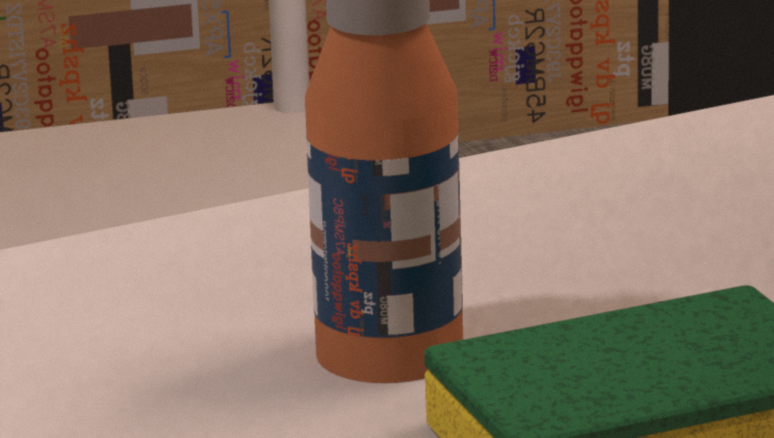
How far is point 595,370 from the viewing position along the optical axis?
0.88 metres

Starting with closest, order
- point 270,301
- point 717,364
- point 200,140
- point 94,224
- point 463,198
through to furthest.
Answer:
point 717,364 < point 270,301 < point 463,198 < point 94,224 < point 200,140

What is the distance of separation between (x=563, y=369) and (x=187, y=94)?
8.766 feet

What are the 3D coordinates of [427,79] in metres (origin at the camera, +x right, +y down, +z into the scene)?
(0.012, -0.040, 0.906)

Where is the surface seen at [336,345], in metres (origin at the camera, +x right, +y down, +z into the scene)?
(-0.015, 0.038, 0.935)

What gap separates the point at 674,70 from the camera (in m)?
2.40

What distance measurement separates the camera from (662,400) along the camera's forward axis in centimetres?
85.9

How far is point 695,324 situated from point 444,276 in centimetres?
7.7

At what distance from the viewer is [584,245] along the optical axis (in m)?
1.02

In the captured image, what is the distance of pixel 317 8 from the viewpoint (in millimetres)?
3529

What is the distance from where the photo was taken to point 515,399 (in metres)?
0.86

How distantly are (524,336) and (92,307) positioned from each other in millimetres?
161

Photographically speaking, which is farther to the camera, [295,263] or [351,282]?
[295,263]

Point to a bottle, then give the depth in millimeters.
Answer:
[382,192], 909 millimeters

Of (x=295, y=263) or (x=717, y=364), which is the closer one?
(x=717, y=364)

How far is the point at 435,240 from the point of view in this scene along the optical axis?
92.1 cm

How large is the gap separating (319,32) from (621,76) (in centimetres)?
36.7

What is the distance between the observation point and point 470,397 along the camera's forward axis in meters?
0.87
